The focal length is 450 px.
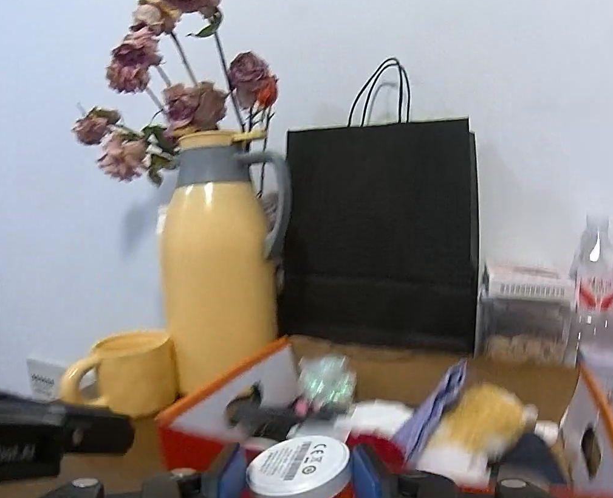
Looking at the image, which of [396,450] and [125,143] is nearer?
[396,450]

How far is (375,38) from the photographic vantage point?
63.9cm

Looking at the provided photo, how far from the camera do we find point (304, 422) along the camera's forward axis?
0.349 metres

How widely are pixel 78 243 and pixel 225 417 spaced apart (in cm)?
80.2

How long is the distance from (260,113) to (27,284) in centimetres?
100.8

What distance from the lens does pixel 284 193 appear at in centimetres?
49.6

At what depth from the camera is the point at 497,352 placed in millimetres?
481

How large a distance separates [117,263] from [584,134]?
90.7 centimetres

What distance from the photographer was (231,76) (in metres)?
0.537

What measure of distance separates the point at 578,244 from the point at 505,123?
0.632ft

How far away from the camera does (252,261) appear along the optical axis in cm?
50.9

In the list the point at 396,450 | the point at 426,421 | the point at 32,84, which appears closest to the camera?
the point at 396,450

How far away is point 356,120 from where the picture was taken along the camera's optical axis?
26.26 inches

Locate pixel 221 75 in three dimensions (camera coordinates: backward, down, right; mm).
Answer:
(-761, -316, -147)

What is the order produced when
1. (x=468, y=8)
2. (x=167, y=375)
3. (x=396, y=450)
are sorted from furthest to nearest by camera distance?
(x=468, y=8), (x=167, y=375), (x=396, y=450)

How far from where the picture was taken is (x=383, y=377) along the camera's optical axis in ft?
1.498

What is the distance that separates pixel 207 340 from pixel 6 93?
1196 millimetres

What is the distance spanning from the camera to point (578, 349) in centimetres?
46.9

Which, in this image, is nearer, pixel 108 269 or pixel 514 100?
pixel 514 100

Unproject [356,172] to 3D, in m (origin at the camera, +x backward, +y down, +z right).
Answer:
(-0.570, -0.098, 0.063)

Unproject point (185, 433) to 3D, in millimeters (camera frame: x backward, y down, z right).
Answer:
(-281, 123, -83)

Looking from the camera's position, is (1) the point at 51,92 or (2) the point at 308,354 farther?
(1) the point at 51,92

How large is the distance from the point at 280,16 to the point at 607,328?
0.683 meters
